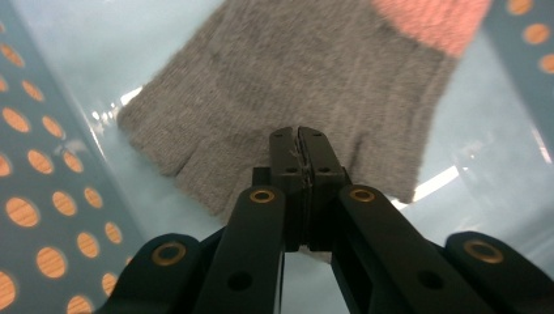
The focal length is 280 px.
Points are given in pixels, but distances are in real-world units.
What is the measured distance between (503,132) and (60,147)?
0.20 metres

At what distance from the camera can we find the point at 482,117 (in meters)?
0.14

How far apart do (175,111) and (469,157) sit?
0.14m

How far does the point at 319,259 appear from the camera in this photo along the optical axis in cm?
13.3

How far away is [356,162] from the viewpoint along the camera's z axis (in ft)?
0.41

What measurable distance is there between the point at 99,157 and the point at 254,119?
69 mm

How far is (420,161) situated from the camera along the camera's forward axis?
13.5cm

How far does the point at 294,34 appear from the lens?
132 mm

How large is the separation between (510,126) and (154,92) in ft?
0.58

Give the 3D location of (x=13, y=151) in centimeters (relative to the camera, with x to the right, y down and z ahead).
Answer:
(-8.0, -0.2, 8.5)

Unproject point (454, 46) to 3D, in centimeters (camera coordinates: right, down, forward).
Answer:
(8.8, -5.4, 13.8)

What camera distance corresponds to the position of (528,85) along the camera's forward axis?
134mm

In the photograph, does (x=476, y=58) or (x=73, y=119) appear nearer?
(x=73, y=119)

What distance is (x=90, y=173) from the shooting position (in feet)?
0.37

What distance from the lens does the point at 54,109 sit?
0.370 feet

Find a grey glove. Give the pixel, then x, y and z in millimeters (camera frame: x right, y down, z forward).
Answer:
[293,79], at (8, -36, 132)

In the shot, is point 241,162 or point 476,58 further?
point 476,58
